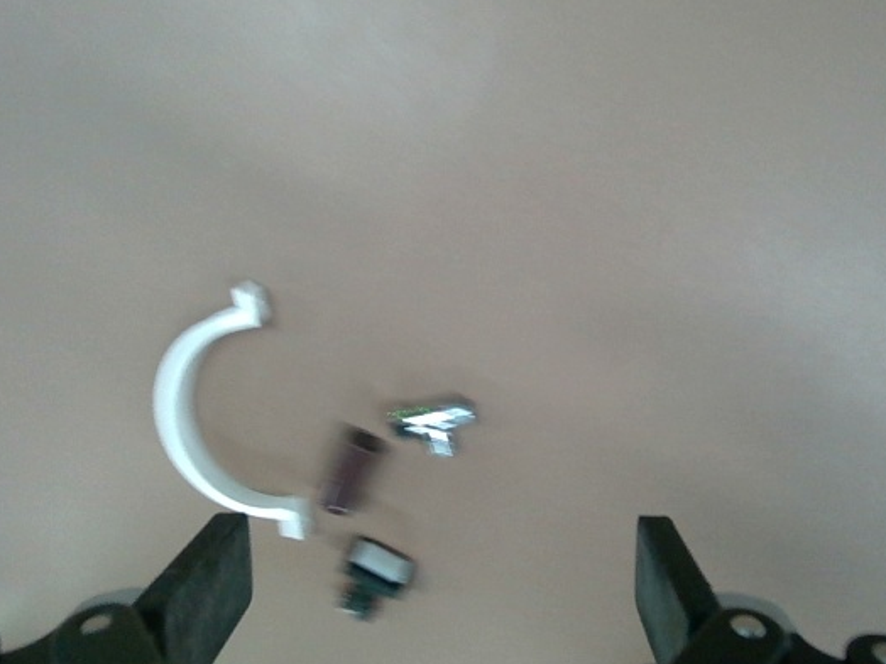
Q1. Sideways move to line up with the white curved clip, please.
A1. The side offset from the fingertips to the white curved clip works out to 22.5 cm left.

Q2. find the forward offset of the white curved clip from the fingertips along the approach axis
A2. Depth-wise, along the approach, the white curved clip lies in front of the fingers by 33.3 cm.

